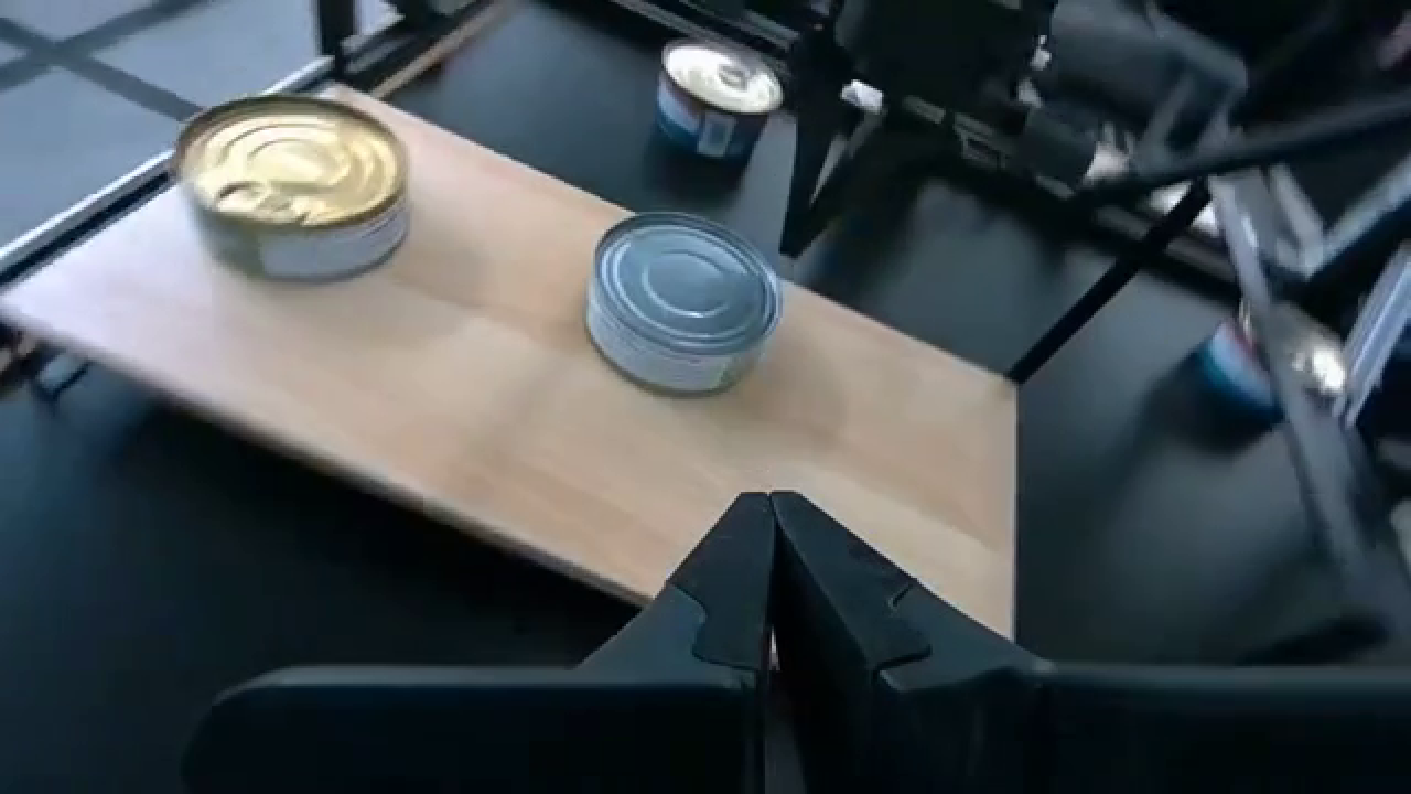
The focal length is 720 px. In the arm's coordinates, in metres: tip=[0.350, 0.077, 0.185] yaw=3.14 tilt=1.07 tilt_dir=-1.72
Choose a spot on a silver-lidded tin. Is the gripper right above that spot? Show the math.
Silver-lidded tin: at (686, 296)
Spot straight below the gripper: below the image
Offset right in the image ≈ 0.009 m
Offset up in the image ≈ 0.185 m
Image right, in the arm's axes = (cos(yaw), sin(yaw)) = (cos(3.14), sin(3.14)) = (-1.000, 0.002)
Image up, in the arm's axes = (-sin(yaw), cos(yaw)) = (-0.002, -1.000)
Move = offset right × image right + offset up × image up = 0.009 × (-1.000, 0.002) + 0.185 × (-0.002, -1.000) = (-0.009, -0.185) m
Goal = tip + move = (0.350, 0.077) + (-0.009, -0.185) = (0.341, -0.108) m
Length of the move = √((-0.009)² + (-0.185)²) = 0.185 m
Lined up (within 0.02 m)? 0.185 ≥ 0.02, so no
